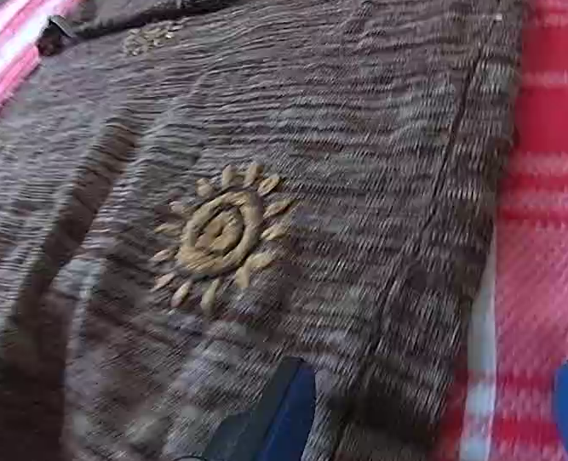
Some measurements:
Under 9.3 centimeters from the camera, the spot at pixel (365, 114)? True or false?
False

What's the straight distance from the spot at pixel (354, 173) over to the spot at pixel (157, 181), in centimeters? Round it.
9

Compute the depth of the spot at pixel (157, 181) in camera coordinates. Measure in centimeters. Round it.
21

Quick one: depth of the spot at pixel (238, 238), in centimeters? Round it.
17

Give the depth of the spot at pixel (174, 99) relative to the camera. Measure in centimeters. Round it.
26

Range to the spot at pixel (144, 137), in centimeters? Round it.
25

